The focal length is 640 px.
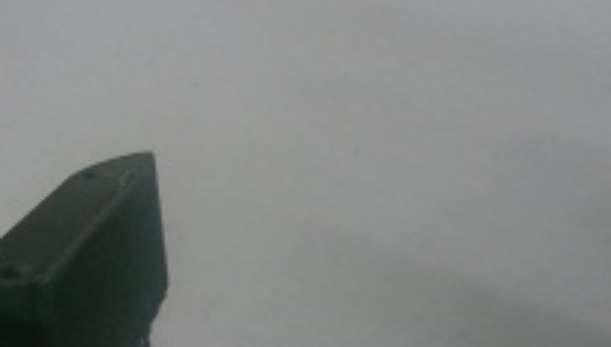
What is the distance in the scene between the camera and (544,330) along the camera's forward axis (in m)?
0.130

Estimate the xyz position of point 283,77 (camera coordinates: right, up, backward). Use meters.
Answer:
(-0.006, 0.026, -0.177)

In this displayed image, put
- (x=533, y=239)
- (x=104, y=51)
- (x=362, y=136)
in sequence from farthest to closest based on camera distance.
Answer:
1. (x=104, y=51)
2. (x=362, y=136)
3. (x=533, y=239)

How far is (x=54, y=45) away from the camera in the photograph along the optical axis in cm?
20.1

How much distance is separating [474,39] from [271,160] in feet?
0.208

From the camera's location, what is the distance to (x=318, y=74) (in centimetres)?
17.5

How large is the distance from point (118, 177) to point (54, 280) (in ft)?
0.080

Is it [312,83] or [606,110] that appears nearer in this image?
[606,110]

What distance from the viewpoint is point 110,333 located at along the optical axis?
0.082m

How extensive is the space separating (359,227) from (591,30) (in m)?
0.082

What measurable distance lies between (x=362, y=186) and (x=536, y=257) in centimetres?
4.4

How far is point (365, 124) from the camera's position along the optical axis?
16.4 centimetres

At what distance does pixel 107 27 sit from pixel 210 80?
4.3cm

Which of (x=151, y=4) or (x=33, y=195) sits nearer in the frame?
(x=33, y=195)

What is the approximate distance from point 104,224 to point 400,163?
0.090 m

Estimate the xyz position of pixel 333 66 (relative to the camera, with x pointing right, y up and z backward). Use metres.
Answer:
(0.008, 0.029, -0.175)

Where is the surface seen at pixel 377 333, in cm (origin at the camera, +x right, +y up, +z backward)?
(1.6, -3.5, -13.7)

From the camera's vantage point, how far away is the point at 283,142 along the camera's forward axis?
0.545ft

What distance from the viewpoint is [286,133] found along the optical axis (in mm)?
167

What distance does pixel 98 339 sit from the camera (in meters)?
0.078

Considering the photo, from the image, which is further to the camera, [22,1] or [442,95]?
[22,1]

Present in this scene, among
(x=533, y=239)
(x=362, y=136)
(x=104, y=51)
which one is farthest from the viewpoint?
(x=104, y=51)

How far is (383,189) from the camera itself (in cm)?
15.4
